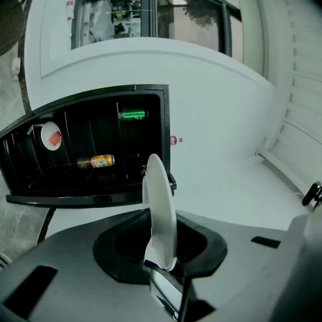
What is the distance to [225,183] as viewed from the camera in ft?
2.89

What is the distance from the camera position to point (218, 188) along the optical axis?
839 mm

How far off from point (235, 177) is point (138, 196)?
1.04 m

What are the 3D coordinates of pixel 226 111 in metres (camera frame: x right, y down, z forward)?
(0.591, -0.446, 0.760)

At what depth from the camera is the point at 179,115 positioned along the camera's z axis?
699 mm

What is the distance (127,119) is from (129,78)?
333 millimetres

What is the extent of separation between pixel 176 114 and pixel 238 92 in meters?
0.66

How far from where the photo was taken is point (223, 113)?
0.76 metres

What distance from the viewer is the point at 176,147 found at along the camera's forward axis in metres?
0.83

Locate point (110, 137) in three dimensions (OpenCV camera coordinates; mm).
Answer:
(-276, -133, 505)

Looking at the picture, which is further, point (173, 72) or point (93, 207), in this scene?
point (173, 72)

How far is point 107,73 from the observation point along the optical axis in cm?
43.9

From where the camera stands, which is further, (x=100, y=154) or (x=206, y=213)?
(x=206, y=213)

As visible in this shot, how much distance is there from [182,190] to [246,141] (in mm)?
1038

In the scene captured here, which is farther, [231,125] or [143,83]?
[231,125]

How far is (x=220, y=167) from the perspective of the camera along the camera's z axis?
3.389 ft

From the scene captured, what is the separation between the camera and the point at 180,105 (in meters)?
0.66
